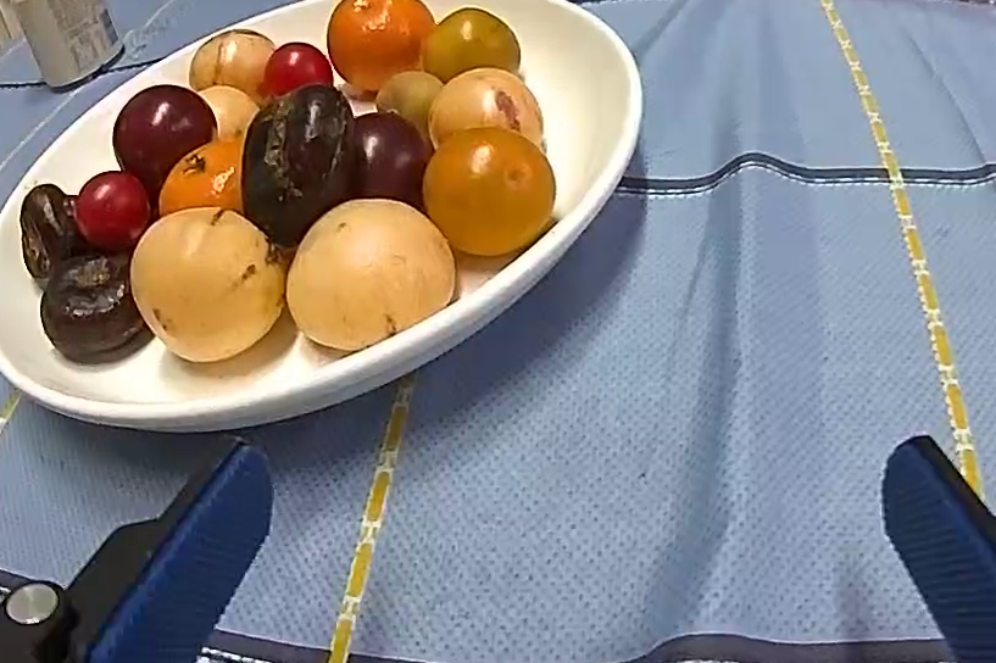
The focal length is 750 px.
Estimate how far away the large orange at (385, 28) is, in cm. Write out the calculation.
Real size ≈ 4.6 cm
Edge pixels: (332, 63), (423, 4)
Size in the image = √((423 - 332)² + (63 - 4)²) = 108 px
Distance = focal length × real size / size in the image = 750 × 4.6 / 108 = 31.9 cm
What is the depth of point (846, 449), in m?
0.172
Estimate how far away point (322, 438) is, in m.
0.194
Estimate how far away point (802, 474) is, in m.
0.168
